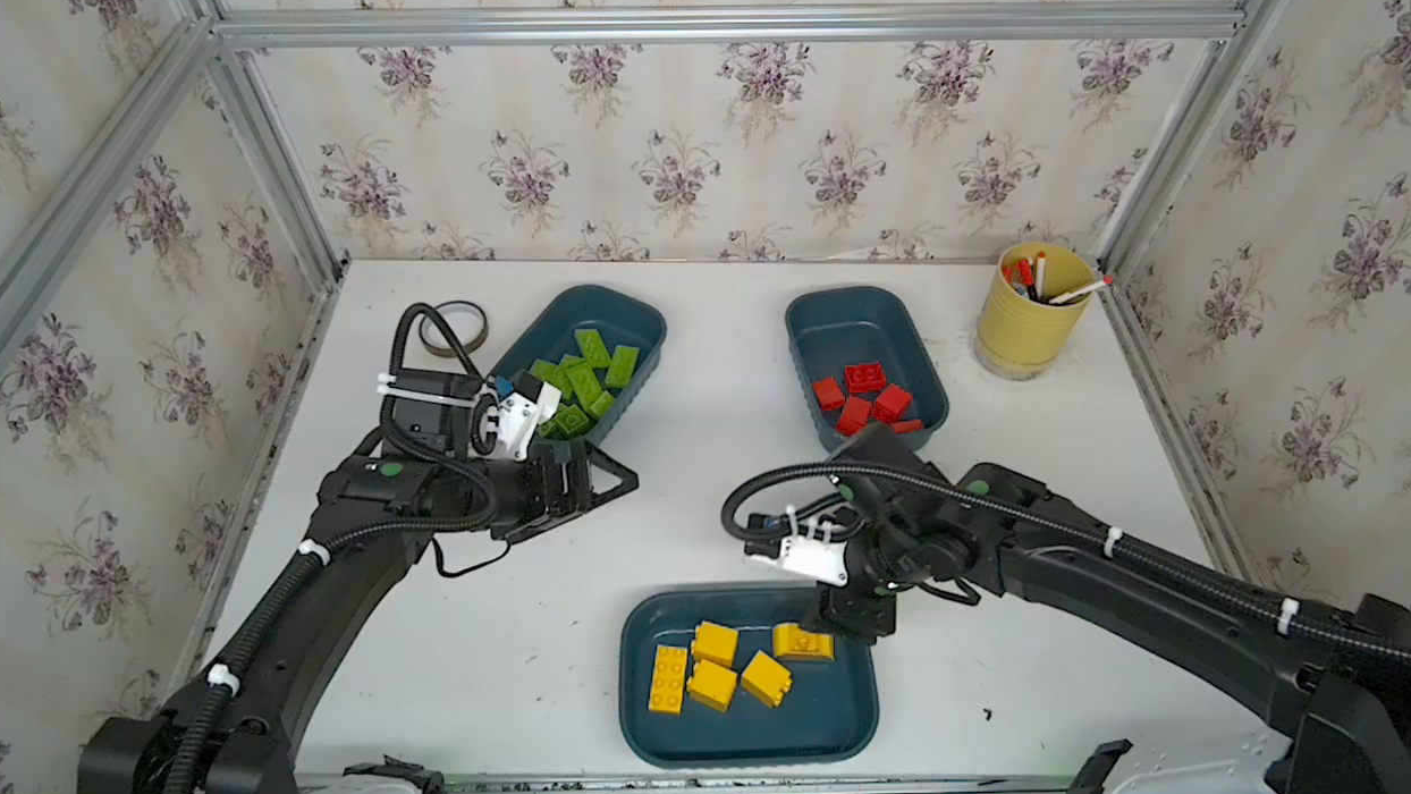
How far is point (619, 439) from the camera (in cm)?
104.7
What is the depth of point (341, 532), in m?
0.54
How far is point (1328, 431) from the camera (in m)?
0.90
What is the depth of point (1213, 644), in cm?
46.6
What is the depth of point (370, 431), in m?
0.65
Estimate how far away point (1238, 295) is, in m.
1.04
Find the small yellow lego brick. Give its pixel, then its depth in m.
(712, 684), 0.822 m
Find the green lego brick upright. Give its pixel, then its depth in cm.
(618, 370), 109.5 cm
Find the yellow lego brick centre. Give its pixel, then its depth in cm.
(715, 640), 85.1 cm
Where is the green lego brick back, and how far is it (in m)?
(590, 341), 1.122 m
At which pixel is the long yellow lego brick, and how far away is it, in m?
(669, 666), 0.847 m
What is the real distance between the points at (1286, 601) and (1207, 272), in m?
0.76
